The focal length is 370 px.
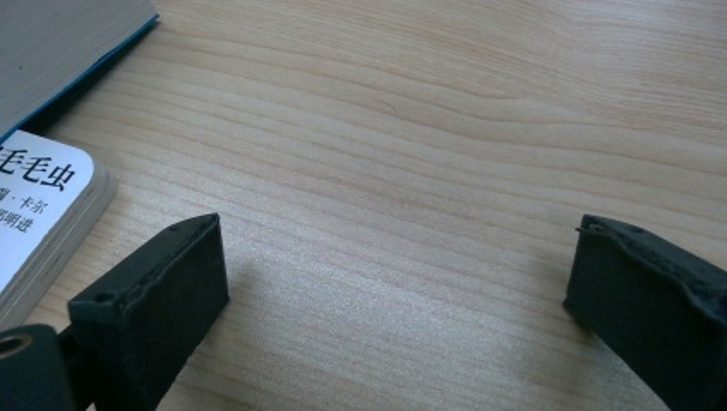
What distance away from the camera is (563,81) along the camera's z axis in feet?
0.428

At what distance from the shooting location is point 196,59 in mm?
137

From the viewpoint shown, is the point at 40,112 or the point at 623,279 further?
the point at 40,112

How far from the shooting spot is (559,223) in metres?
0.106

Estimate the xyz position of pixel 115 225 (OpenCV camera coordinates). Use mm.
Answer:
(-71, 6, 107)

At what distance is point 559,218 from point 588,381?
0.140 ft

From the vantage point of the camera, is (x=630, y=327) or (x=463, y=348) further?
(x=463, y=348)

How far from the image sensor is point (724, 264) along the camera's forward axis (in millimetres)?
100

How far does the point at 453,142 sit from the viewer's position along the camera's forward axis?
0.390ft

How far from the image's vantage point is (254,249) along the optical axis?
103mm

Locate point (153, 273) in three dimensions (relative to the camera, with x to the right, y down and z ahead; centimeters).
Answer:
(-3.4, 1.1, 6.1)

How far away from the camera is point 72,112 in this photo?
0.413ft

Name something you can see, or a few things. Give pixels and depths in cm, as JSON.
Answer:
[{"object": "blue book", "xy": [59, 43], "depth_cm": 11.4}, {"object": "white booklet", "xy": [40, 213], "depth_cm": 9.6}]

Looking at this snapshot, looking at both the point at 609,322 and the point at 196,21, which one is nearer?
the point at 609,322

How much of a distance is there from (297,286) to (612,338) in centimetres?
7.1

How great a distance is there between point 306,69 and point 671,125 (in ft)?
0.408

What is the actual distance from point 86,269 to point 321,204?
6.6 cm

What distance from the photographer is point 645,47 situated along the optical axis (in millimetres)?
138
